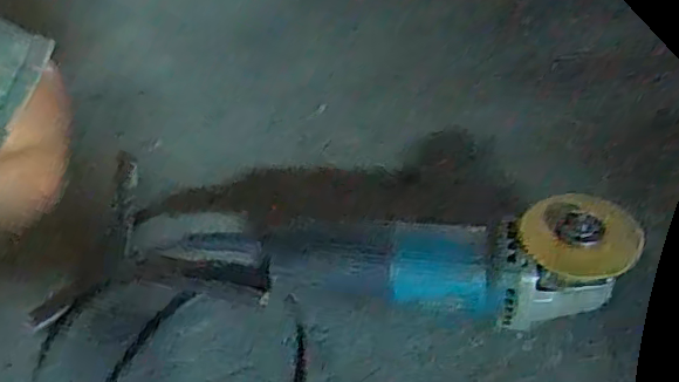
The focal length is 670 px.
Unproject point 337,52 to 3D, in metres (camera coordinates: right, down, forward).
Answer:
(-0.002, -0.133, 0.643)

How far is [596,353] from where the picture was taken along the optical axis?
465 mm

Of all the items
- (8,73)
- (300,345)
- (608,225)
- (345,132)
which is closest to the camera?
(8,73)

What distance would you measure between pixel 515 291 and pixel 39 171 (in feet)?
0.985

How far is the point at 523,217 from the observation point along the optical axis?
46.8cm

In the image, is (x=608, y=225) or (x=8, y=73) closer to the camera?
(x=8, y=73)

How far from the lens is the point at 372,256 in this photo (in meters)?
0.476

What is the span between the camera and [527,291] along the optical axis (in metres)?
0.446

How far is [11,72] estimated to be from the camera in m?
0.305

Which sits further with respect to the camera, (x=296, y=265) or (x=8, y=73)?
(x=296, y=265)

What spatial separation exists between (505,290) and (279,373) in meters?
0.166

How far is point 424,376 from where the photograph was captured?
46.5cm

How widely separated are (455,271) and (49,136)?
271 mm

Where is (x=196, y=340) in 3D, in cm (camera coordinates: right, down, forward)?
(-10.6, 11.0, 49.2)

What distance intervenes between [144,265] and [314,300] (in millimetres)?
152

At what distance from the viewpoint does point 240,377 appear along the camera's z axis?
46.8cm

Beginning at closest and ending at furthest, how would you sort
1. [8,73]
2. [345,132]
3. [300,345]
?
[8,73], [300,345], [345,132]

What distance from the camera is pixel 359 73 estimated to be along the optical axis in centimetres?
65.0

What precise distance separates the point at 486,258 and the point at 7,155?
299 millimetres

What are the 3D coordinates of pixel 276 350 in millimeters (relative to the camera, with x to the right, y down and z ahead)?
(-45, 114, 477)

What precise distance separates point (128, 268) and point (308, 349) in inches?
6.80

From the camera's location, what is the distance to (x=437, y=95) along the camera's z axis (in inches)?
26.14
